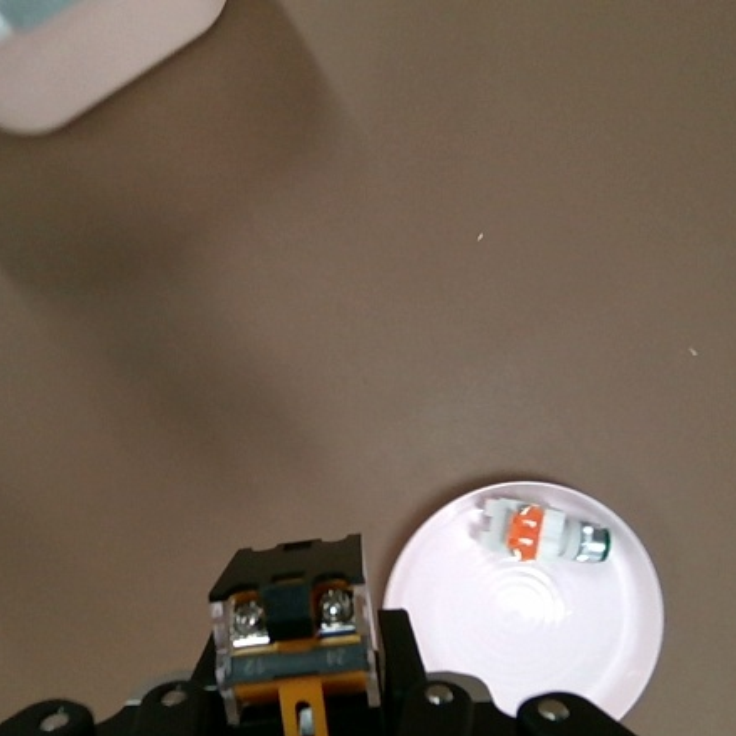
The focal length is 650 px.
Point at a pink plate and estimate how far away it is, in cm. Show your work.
Position in the image: (557, 646)
Edge pixels: (415, 535), (656, 661)
Size in the image = sqrt((656 - 415)^2 + (661 - 535)^2) = 272 px
True size: about 18.2 cm
Distance from the camera = focal length * true size / size in the image = 650 * 18.2 / 272 = 43.5 cm
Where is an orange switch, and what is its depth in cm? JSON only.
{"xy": [292, 631], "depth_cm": 11.7}
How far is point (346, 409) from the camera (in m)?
0.442
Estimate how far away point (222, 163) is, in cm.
44.1
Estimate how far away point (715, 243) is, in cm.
44.5
